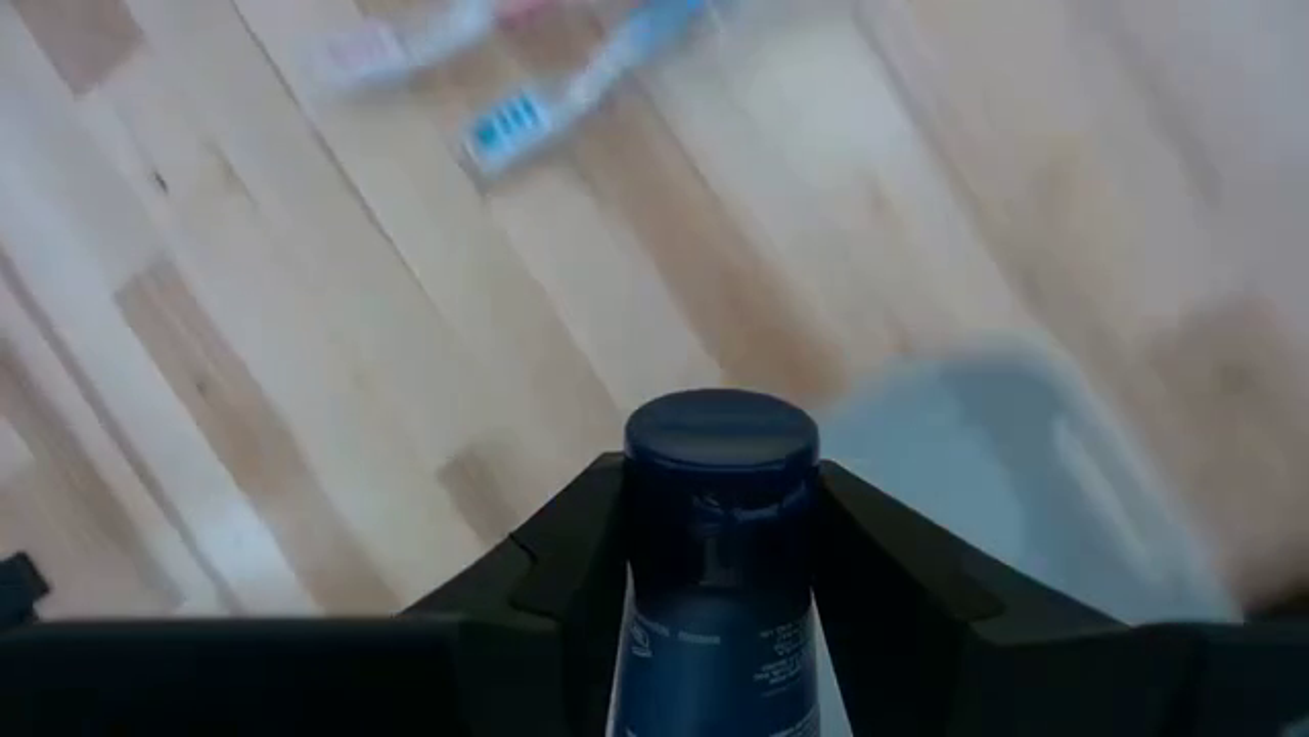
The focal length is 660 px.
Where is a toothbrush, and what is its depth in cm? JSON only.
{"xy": [583, 82], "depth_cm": 26.1}
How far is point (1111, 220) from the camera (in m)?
0.238
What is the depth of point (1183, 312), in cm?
23.8
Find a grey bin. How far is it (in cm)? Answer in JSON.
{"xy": [1023, 461], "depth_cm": 25.2}
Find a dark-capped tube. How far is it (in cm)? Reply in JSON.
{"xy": [720, 553], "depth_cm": 9.0}
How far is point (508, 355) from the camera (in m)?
0.280
